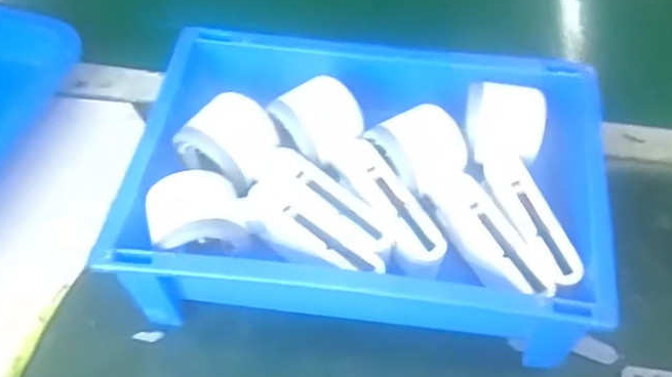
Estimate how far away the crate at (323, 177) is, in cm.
45.7
